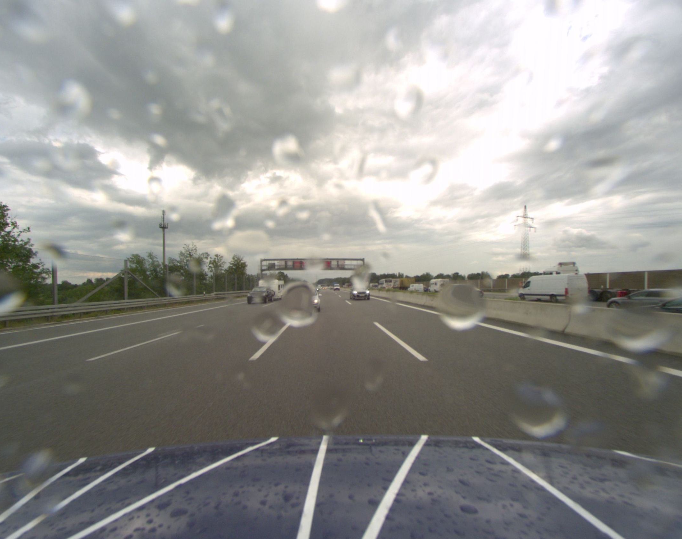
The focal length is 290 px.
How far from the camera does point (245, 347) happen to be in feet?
25.7

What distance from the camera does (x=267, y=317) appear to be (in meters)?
15.8

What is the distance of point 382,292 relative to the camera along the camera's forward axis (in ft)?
122

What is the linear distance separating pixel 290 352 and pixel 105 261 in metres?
20.0

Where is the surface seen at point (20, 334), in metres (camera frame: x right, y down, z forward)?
(-13.28, 2.70, 11.19)

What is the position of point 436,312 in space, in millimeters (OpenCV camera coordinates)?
(5224, 2405, 16358)

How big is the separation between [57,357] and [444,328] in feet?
38.3

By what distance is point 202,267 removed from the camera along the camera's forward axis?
7348 centimetres

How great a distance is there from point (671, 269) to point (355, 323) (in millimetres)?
38355

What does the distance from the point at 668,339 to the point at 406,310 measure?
39.3ft

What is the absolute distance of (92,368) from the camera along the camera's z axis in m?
5.98

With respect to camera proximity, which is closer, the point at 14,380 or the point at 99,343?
the point at 14,380

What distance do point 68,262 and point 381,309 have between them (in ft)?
63.5

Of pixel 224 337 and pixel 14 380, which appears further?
pixel 224 337

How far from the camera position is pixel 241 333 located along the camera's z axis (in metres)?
10.3

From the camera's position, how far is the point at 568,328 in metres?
8.50

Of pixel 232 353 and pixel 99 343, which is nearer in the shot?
pixel 232 353

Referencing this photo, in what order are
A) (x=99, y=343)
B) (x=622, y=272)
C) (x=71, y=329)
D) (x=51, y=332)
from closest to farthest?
(x=99, y=343)
(x=51, y=332)
(x=71, y=329)
(x=622, y=272)

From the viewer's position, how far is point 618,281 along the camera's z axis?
120ft

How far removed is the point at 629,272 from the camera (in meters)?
35.6

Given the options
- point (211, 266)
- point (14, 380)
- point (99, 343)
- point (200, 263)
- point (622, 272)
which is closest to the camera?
point (14, 380)

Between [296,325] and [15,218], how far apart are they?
36.3 m

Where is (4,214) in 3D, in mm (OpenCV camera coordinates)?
(-34149, -5569, 28144)
